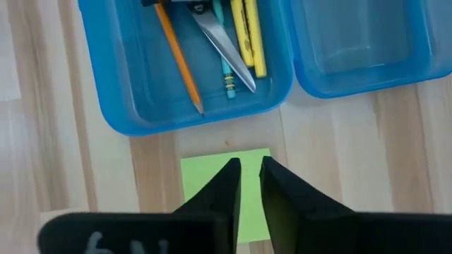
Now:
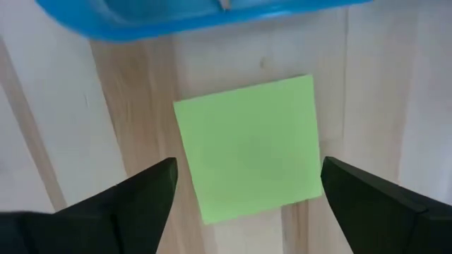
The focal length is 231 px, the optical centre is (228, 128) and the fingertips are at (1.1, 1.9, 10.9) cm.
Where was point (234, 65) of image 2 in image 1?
[209, 145]
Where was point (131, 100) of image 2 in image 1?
[147, 164]
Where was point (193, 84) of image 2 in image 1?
[185, 154]
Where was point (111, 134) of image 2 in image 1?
[132, 182]
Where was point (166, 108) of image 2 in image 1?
[168, 168]
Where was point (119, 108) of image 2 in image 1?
[139, 168]
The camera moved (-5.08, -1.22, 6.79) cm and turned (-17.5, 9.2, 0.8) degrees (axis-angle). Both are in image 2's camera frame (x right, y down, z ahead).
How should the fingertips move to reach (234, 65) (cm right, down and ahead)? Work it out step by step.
Match in image 1: (209, 145)
Lens distortion: small
Without the rotation = (209, 145) rotated by (17.5, -9.2, -0.8) degrees = (169, 73)
Shift in x = 169 - 234 = -65 px
Pixels from centre = 169 - 228 = -59 px
Depth = (focal length × move right - pixels from centre × move ahead) / shift = (231 × (-5.08) - (-59) × 6.79) / (-65) = (-1173.48 - (-400.61)) / (-65) = -772.87 / (-65) = 11.9 cm
Right of the camera = (x - centre x) × depth / focal length = (234 - 228) × 11.9 / 231 = 0.3 cm
Down from the camera = (y - centre y) × depth / focal length = (65 - 128) × 11.9 / 231 = -3.2 cm
From the fingertips = (right, down, depth) - fingertips = (0.3, -3.2, 11.9) - (1.1, 1.9, 10.9) = (-0.8, -5.1, 1.0) cm
If I closed now, would that point be between the fingertips? no
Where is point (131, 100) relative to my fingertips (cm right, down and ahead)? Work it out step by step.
Match in image 1: (147, 164)
Lens distortion: small
Without the rotation = (147, 164) rotated by (17.5, -9.2, -0.8) degrees = (102, 94)
Shift in x = 102 - 131 = -29 px
Pixels from centre = 102 - 228 = -126 px
Depth = (focal length × move right - pixels from centre × move ahead) / shift = (231 × (-5.08) - (-126) × 6.79) / (-29) = (-1173.48 - (-855.54)) / (-29) = -317.94 / (-29) = 11.0 cm
Right of the camera = (x - centre x) × depth / focal length = (131 - 228) × 11.0 / 231 = -4.6 cm
Down from the camera = (y - centre y) × depth / focal length = (100 - 128) × 11.0 / 231 = -1.3 cm
From the fingertips = (right, down, depth) - fingertips = (-4.6, -1.3, 11.0) - (1.1, 1.9, 10.9) = (-5.7, -3.2, 0.1) cm
If I closed now, would that point be between the fingertips? no
